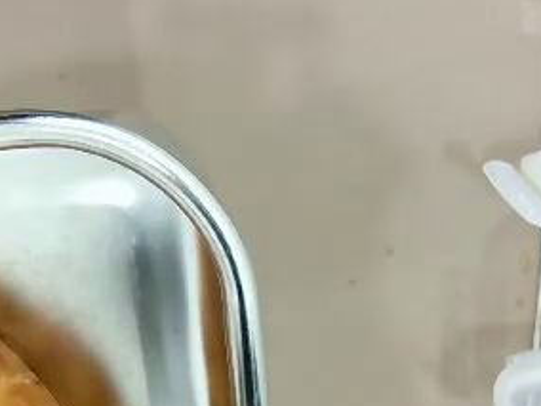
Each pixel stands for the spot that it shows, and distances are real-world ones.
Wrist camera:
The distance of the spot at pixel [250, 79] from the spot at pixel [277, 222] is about 7.5 centimetres.
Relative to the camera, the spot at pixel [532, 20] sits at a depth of 35.2 centimetres.
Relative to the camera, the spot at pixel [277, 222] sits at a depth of 36.1 centimetres.
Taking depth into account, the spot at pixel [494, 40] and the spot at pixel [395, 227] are 11.5 centimetres apart.
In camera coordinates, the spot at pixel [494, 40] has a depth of 35.3 centimetres.
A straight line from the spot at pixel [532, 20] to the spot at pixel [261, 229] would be 18.6 centimetres long.
